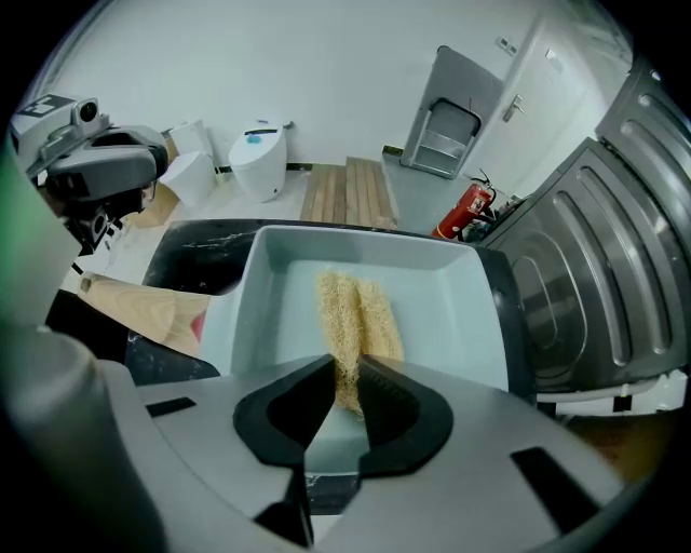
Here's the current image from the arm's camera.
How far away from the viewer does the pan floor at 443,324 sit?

140 mm

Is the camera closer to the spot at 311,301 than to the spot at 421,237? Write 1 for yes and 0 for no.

1

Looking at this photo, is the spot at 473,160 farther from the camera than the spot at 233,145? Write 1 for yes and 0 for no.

1

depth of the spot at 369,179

1351 mm

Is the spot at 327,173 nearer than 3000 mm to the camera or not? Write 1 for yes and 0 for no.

1

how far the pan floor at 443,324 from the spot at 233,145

1718 mm

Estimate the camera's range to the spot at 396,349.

111 mm

